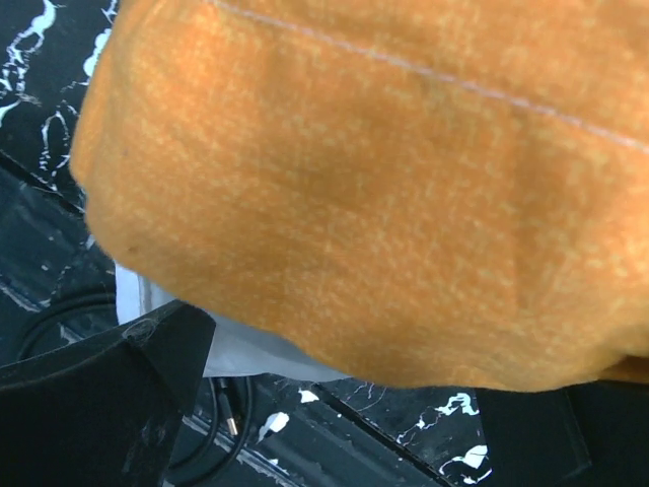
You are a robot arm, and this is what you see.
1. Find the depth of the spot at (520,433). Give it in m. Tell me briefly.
The distance from the camera to the spot at (520,433) is 0.094 meters.
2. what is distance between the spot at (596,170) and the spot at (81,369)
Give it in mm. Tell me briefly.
distance from the spot at (596,170) to the spot at (81,369) is roughly 90 millimeters
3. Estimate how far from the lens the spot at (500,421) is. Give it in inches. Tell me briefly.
From the viewpoint of this photo, the spot at (500,421) is 4.2 inches away.
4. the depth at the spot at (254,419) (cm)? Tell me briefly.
The distance from the camera to the spot at (254,419) is 30.1 centimeters.
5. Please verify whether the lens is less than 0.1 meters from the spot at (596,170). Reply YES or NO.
YES
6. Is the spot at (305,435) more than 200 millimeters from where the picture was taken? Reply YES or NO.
YES
